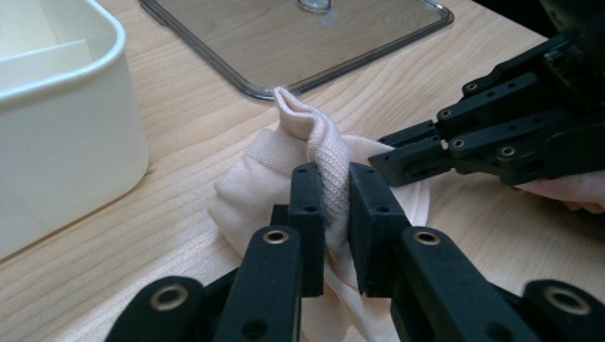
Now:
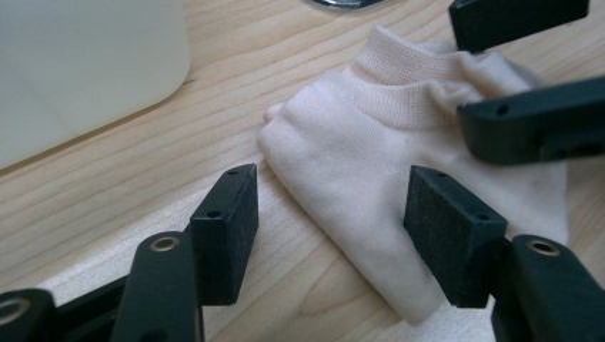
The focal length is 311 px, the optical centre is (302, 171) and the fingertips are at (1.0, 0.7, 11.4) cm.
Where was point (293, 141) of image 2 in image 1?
[230, 215]
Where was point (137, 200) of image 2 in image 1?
[107, 281]
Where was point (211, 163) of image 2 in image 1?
[170, 241]
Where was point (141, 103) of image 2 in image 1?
[109, 198]
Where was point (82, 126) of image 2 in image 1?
[56, 223]
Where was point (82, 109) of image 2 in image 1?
[58, 211]
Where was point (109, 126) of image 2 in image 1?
[79, 219]
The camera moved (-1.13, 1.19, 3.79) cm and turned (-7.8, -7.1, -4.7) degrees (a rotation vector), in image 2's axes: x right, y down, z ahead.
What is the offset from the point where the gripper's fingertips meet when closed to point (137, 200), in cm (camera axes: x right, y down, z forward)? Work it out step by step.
In image 1: (107, 281)
Lens distortion: small, but there's too little parallax to triangulate reliably
Depth by eye ~ 11.1 cm
Right of the camera = (x - centre x) * depth / focal length = (137 - 302) * 11.1 / 311 = -5.9 cm
Down from the camera = (y - centre y) * depth / focal length = (200 - 171) * 11.1 / 311 = 1.0 cm
From the fingertips = (right, down, depth) - fingertips = (-5.9, 1.0, 11.1) - (1.0, 0.7, 11.4) = (-6.9, 0.3, -0.3) cm
Is that point where the fingertips would close? no
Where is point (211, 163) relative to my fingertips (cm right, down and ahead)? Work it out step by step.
In image 1: (170, 241)
Lens distortion: small
With the camera's turn undone = (170, 241) rotated by (7.8, 7.1, 4.7) degrees = (212, 187)
Parallax in y = 187 - 163 = 24 px
Pixels from centre = 187 - 171 = 16 px
Depth = (focal length * move down - pixels from centre * move ahead) / parallax = (311 * 1.19 - 16 * 3.79) / 24 = (370.09 - 60.64) / 24 = 309.45 / 24 = 12.9 cm
Right of the camera = (x - centre x) * depth / focal length = (211 - 302) * 12.9 / 311 = -3.8 cm
Down from the camera = (y - centre y) * depth / focal length = (163 - 171) * 12.9 / 311 = -0.3 cm
From the fingertips = (right, down, depth) - fingertips = (-3.8, -0.3, 12.9) - (1.0, 0.7, 11.4) = (-4.8, -1.0, 1.5) cm
Is that point where the fingertips would close? no
